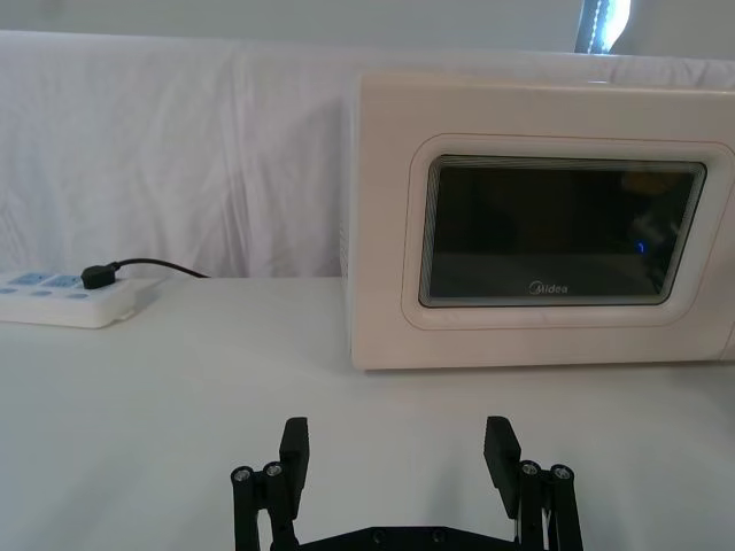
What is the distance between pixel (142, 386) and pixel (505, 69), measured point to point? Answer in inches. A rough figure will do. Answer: Best guess: 23 inches.
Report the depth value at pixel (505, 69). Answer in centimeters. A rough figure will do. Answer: About 63 centimeters from the camera.
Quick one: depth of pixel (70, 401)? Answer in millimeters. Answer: Estimated at 364 millimeters.
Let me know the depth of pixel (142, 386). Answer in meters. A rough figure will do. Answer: Approximately 0.39 meters.
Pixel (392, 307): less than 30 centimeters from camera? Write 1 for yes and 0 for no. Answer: 0
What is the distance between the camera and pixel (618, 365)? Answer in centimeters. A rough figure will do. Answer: I'd estimate 44 centimeters.
